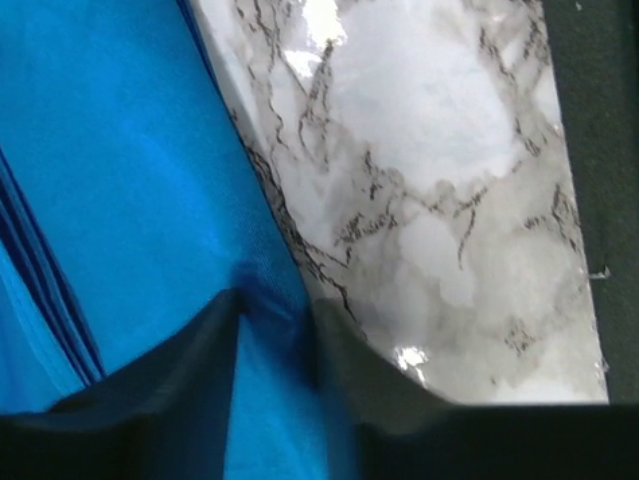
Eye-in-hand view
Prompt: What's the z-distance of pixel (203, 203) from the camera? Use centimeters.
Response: approx. 14.5 cm

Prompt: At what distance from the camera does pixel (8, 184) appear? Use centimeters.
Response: approx. 15.8 cm

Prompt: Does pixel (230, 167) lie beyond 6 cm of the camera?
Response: yes

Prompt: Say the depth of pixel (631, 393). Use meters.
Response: approx. 0.141 m

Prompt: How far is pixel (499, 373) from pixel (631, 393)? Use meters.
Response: approx. 0.033 m

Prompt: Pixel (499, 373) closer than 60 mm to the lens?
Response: no

